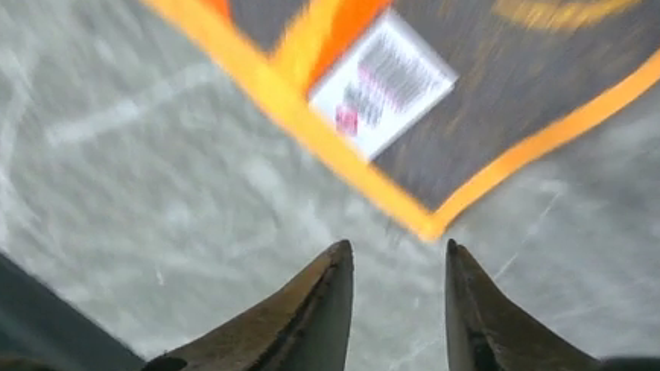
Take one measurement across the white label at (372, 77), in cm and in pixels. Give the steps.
Real size ≈ 3.2 cm
Endpoints: (349, 54), (415, 120)
Apparent size = sqrt((415 - 349)^2 + (120 - 54)^2) = 93 px
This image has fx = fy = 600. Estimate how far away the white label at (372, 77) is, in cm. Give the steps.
Distance from the camera = focal length * real size / apparent size = 600 * 3.2 / 93 = 20.6 cm
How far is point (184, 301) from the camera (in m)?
0.305
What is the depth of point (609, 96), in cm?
18.8
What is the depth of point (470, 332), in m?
0.090
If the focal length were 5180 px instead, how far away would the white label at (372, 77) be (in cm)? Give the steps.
Distance from the camera = focal length * real size / apparent size = 5180 * 3.2 / 93 = 178.2 cm
